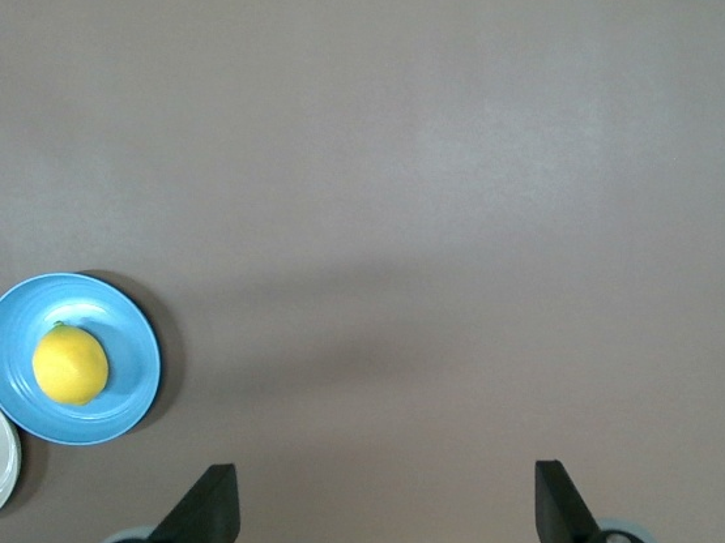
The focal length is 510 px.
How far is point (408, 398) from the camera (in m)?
0.589
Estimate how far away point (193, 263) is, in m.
0.567
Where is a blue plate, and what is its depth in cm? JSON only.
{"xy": [128, 400], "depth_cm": 57.4}
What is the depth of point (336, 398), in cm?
59.0
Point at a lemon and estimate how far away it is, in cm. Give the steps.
Location: (69, 364)
Endpoints: (54, 399), (88, 333)
Size in pixels = sqrt((88 - 54)**2 + (399 - 333)**2) = 74 px
True size ~ 7.5 cm
Depth = focal length * true size / size in pixels = 510 * 7.5 / 74 = 51.7 cm
